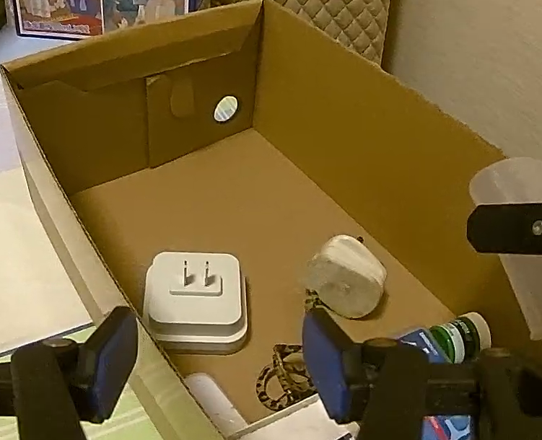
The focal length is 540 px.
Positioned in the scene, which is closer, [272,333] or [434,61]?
[272,333]

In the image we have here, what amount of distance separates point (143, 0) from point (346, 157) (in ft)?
0.991

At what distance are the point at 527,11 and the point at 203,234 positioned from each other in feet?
2.037

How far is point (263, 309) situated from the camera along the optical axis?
0.354 m

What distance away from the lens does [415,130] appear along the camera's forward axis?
1.086 ft

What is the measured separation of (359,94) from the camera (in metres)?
0.361

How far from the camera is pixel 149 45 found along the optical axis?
35.8 centimetres

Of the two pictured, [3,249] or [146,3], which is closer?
[3,249]

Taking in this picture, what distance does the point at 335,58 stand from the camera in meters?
0.363

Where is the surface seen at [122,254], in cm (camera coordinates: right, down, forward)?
(-10.5, 2.5, 37.1)

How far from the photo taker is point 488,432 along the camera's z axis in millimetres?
72

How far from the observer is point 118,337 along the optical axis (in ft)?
0.377

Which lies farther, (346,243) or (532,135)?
(532,135)

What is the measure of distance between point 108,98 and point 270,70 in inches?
5.42

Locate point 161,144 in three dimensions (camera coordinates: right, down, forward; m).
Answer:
(-0.088, -0.061, 0.426)

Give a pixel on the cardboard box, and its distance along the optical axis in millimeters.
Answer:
(381, 133), 358 millimeters

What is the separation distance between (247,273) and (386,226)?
4.27 inches

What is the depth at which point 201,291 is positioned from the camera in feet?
1.048
